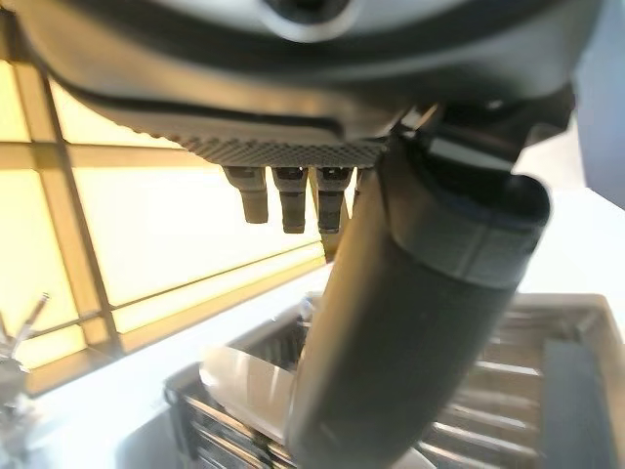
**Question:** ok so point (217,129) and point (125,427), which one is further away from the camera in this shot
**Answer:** point (125,427)

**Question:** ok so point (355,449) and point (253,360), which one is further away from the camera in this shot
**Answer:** point (253,360)

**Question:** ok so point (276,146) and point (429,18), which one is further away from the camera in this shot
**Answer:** point (276,146)

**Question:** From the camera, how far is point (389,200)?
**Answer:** roughly 6.1 centimetres

